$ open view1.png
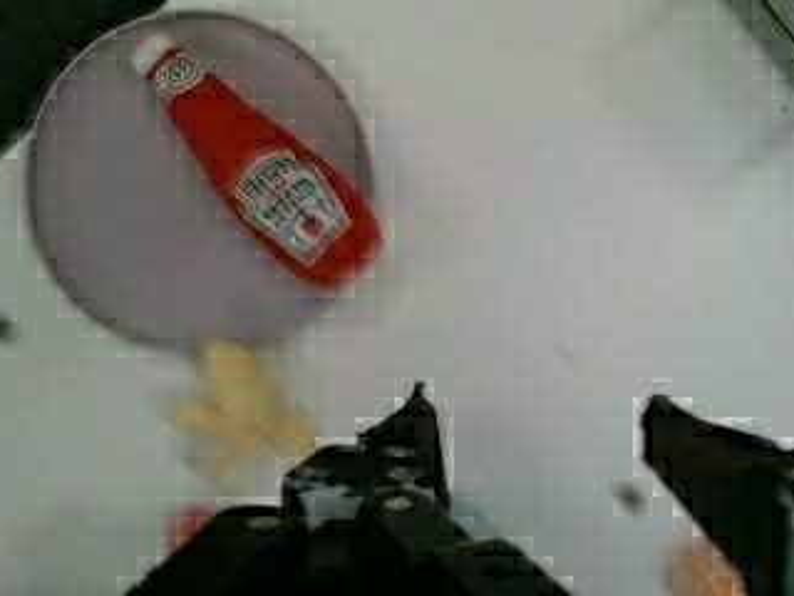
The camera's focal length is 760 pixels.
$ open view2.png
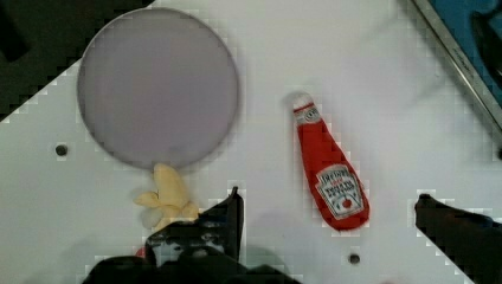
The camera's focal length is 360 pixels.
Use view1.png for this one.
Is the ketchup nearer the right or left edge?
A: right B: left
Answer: B
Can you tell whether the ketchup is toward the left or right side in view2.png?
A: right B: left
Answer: A
